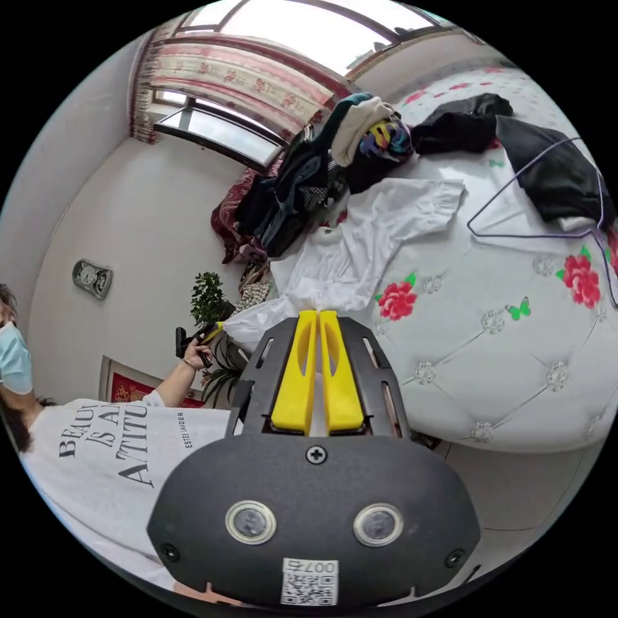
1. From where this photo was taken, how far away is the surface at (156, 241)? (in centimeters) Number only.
111.8
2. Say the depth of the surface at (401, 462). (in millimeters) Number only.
39
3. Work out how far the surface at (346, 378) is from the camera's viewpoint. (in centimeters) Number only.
7.3
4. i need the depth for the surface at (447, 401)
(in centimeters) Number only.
16.2
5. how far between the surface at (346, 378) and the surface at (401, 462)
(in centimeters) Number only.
4.0
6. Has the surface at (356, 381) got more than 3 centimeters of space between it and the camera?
Yes
